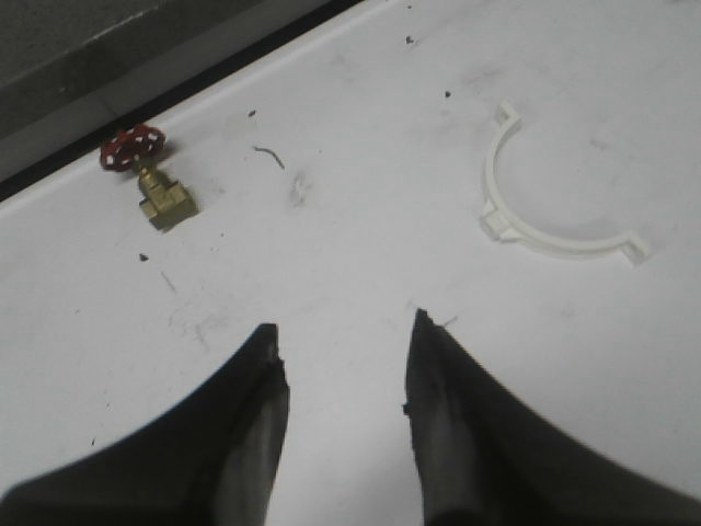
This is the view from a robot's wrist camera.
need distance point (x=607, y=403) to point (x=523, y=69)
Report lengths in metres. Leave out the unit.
0.257
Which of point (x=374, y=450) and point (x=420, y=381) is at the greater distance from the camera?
point (x=374, y=450)
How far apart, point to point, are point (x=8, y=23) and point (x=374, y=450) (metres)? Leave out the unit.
0.382
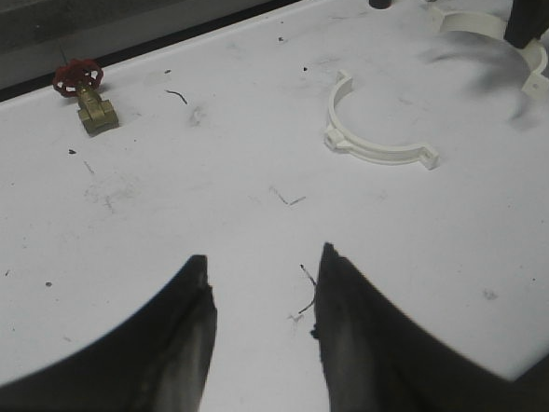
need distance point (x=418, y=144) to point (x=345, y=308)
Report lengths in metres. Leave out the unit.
0.355
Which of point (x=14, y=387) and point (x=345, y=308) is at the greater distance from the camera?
point (x=345, y=308)
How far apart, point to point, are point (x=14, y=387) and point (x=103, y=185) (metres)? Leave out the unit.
0.388
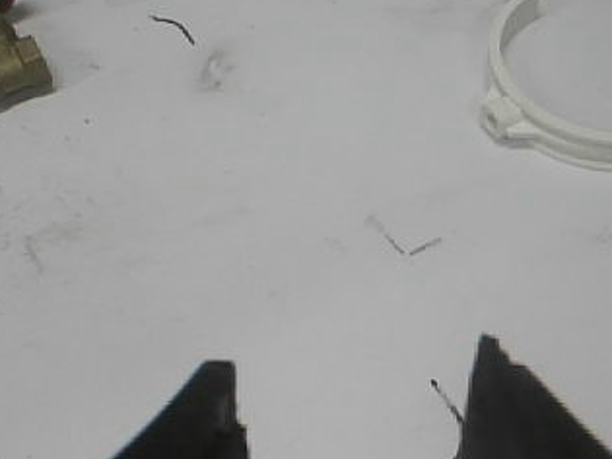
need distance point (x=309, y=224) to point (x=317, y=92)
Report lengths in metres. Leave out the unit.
0.084
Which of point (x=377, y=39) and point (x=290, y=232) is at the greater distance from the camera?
point (x=377, y=39)
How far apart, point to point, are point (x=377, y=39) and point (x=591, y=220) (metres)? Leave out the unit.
0.154
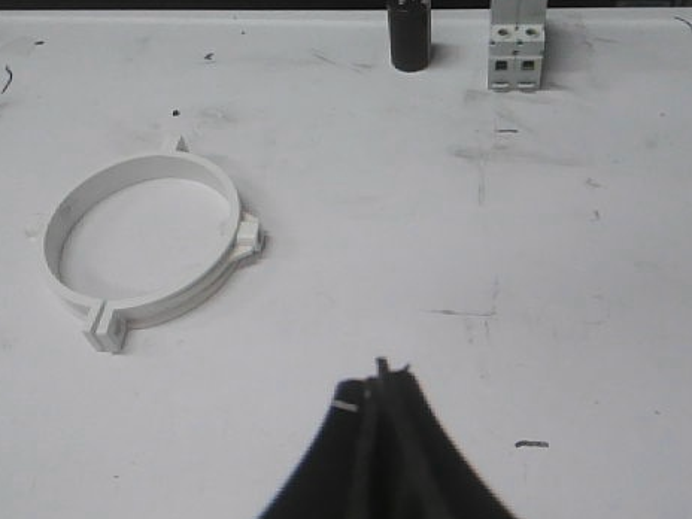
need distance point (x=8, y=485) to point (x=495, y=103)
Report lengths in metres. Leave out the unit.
0.371
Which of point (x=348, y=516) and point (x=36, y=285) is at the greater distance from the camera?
point (x=36, y=285)
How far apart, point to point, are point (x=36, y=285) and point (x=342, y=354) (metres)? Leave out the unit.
0.193
